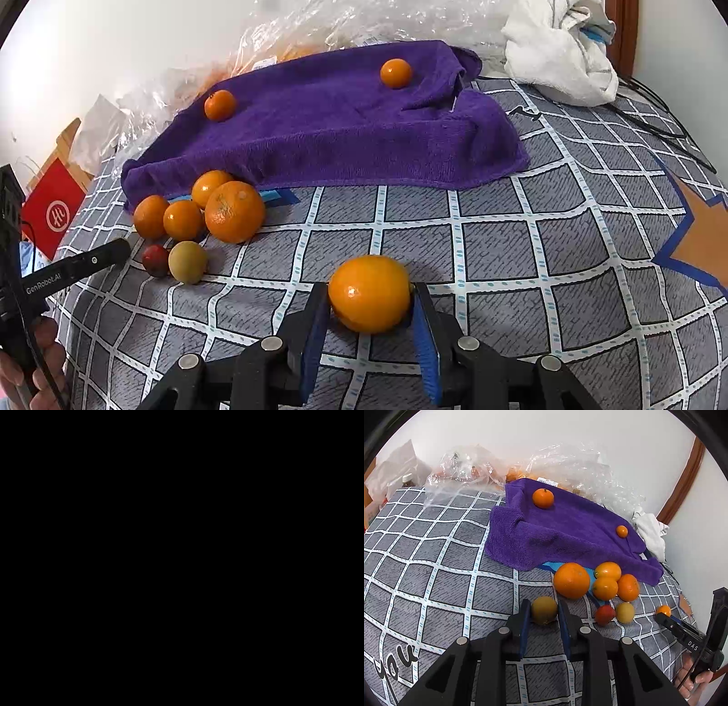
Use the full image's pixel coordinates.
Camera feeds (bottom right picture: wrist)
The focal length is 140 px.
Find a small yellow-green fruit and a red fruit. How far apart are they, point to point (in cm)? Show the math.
Small yellow-green fruit: at (544, 609), depth ≈ 10.9 cm
Red fruit: at (604, 614), depth ≈ 13.2 cm
Offset in the image plane ≈ 6.5 cm
Depth offset = 13.2 − 10.9 = 2.3 cm
Distance = √(offset in the image plane² + depth offset²) = √(6.5² + 2.3²) = 6.9 cm
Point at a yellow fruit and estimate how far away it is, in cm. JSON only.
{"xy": [625, 612], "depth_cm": 14.4}
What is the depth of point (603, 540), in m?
0.265
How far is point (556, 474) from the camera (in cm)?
34.8
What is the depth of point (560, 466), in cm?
34.1
